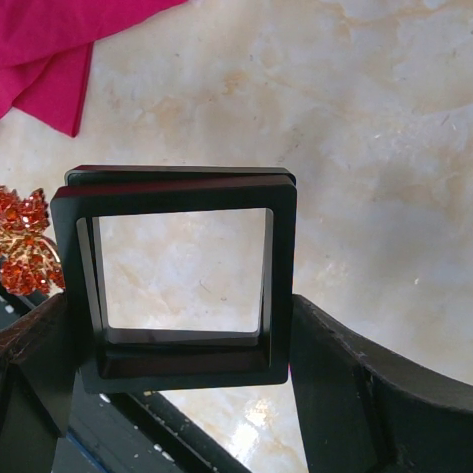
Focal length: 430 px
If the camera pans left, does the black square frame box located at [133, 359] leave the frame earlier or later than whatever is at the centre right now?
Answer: later
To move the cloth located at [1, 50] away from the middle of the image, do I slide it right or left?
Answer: left
